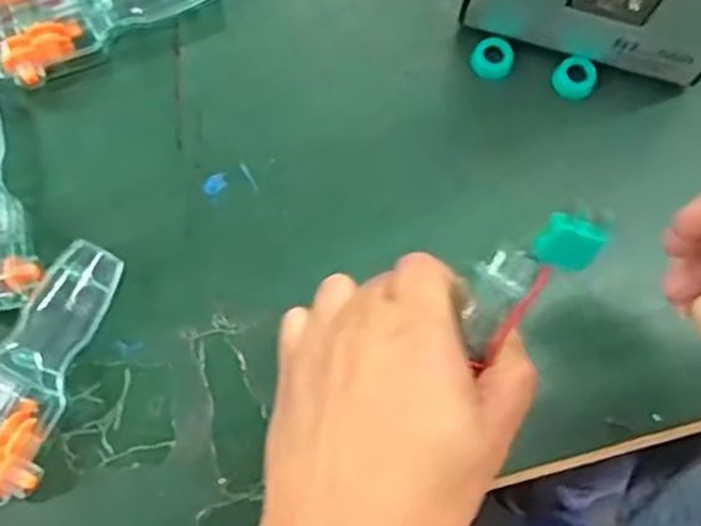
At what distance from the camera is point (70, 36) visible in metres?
0.383

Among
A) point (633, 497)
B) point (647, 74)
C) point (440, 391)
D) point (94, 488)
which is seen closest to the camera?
point (440, 391)

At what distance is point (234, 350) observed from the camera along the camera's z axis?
355mm

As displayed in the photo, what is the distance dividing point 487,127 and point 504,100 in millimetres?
17

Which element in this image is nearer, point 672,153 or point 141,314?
point 141,314

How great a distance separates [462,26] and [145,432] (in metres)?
0.267

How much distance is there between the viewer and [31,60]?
1.236ft

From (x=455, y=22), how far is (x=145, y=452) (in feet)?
0.901

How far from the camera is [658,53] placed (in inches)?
14.32

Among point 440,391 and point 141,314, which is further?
point 141,314

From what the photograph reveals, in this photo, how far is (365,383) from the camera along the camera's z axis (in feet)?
0.836

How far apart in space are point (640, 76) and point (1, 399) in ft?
1.161

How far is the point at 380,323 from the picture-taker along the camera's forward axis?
26.9 centimetres

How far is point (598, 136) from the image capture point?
0.397 meters

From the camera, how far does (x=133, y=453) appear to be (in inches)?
13.46

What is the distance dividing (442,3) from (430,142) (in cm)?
8.0

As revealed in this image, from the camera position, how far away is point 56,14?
1.243 feet

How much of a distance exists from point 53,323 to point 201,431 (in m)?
0.086

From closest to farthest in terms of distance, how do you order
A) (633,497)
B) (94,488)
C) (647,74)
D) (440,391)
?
(440,391), (94,488), (647,74), (633,497)

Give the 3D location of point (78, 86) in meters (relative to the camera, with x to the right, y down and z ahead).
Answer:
(-0.148, -0.096, 0.398)

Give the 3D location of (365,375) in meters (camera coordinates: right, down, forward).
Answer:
(0.005, 0.040, 0.257)

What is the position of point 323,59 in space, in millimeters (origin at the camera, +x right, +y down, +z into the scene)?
(-15, -109, 394)

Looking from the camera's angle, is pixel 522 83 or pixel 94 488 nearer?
pixel 94 488
